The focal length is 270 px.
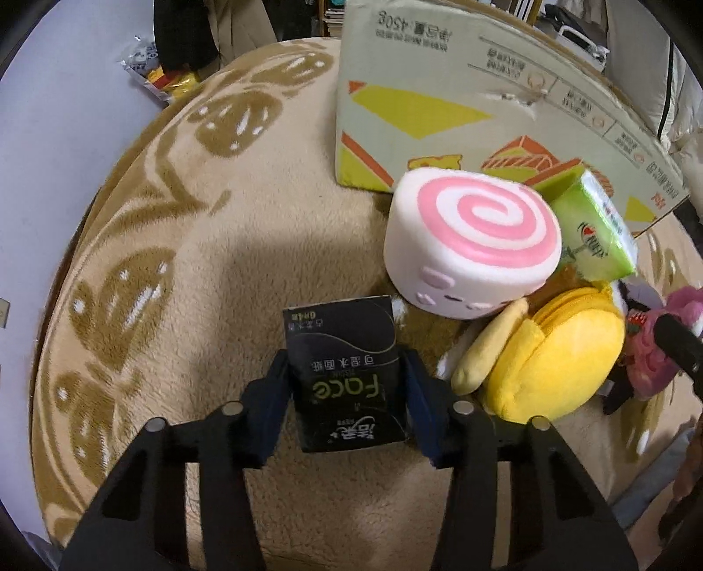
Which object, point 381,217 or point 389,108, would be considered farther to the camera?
point 381,217

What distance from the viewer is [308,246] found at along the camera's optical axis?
0.471ft

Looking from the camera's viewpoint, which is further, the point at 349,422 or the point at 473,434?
the point at 349,422

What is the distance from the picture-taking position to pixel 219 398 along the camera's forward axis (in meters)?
0.115

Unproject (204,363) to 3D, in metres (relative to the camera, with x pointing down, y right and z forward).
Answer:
(0.039, -0.073, 0.121)

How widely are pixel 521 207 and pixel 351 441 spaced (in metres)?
0.121

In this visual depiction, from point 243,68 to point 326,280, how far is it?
33.2 cm

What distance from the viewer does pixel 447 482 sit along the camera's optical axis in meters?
0.106

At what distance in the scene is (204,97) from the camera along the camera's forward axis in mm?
227

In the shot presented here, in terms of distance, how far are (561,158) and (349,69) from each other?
0.108 meters

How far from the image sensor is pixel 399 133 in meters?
0.107

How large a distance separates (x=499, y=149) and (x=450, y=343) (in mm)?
100

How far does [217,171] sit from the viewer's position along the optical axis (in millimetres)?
175

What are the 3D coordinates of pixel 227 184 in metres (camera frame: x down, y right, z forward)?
(-0.072, -0.084, 0.168)

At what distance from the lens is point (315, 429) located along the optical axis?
3.91 inches

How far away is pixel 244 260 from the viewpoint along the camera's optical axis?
0.142 m

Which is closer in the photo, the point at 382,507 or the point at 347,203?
the point at 382,507

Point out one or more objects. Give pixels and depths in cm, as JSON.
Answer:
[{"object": "beige rug", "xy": [185, 246], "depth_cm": 15.0}, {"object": "black tissue pack", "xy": [345, 374], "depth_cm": 10.4}]
